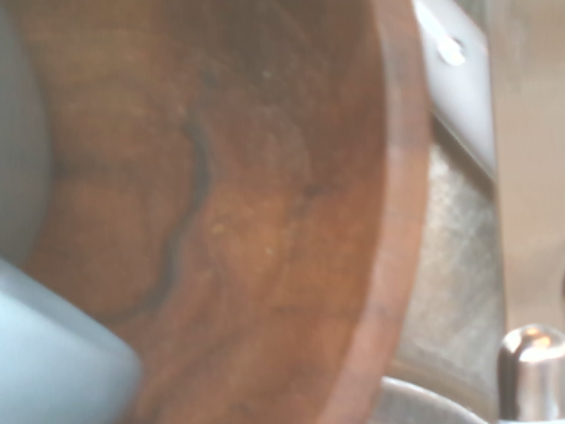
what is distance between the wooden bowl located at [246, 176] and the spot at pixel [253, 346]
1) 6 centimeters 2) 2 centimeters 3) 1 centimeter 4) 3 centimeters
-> 4)
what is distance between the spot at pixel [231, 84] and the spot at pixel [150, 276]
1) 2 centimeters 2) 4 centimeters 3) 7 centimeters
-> 2)
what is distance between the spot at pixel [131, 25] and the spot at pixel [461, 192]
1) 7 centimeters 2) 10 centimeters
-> 1)
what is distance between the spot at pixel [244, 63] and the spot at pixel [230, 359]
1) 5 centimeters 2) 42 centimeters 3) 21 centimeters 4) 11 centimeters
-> 1)
